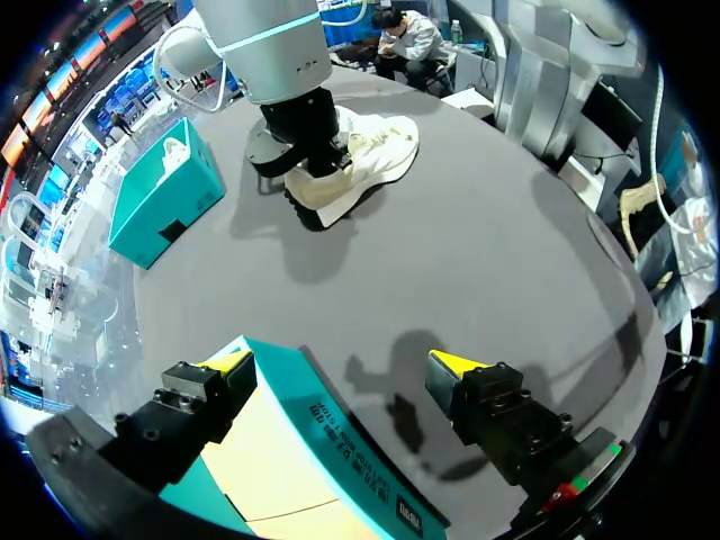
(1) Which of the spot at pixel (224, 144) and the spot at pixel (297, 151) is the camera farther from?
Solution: The spot at pixel (224, 144).
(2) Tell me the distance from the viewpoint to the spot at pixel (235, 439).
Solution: That's 10.0 inches.
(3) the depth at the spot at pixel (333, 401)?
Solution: About 10.9 inches from the camera.
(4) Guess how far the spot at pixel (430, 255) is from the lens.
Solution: Close to 13.3 inches.
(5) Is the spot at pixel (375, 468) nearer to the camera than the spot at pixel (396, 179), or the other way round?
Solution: The spot at pixel (375, 468) is closer to the camera.
